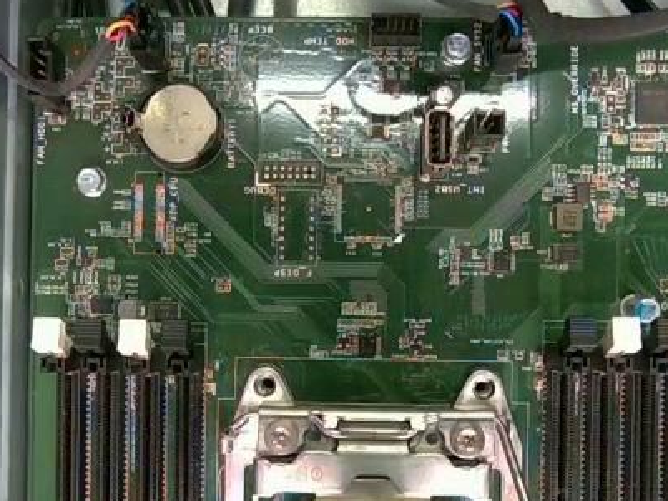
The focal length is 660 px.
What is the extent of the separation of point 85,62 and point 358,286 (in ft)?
0.281

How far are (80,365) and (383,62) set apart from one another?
0.357ft

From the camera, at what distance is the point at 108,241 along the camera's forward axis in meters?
0.173

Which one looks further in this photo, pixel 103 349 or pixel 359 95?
pixel 359 95

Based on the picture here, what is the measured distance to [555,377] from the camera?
0.162m

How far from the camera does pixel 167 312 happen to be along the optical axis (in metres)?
0.170

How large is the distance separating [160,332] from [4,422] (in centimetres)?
4.5

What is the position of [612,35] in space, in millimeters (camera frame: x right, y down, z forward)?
(69, -53, 167)

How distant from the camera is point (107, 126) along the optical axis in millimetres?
176

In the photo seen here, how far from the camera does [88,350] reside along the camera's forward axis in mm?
155

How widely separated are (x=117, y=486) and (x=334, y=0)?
0.146m

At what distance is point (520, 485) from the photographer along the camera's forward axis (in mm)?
161

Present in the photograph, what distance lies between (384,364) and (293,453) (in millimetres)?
33

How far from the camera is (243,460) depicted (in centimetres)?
16.3

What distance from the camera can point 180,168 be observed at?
0.172 metres

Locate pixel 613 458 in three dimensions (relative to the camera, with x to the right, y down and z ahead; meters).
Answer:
(0.071, 0.052, 0.160)

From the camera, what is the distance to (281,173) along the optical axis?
0.569ft

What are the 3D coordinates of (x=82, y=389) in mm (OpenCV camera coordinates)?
(-64, 35, 165)

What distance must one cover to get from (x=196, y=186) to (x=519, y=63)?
0.090 metres
